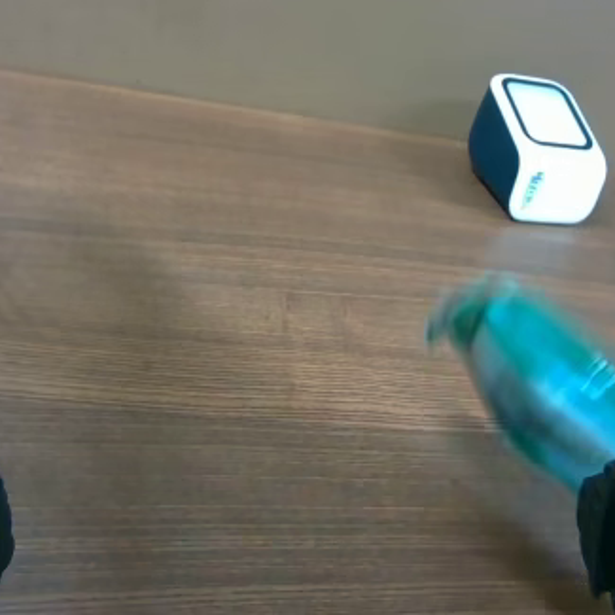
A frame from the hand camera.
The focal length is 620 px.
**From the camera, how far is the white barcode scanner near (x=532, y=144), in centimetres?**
Estimated at 50.9 cm.

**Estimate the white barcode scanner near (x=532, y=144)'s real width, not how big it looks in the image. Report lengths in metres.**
It's about 0.117 m across.

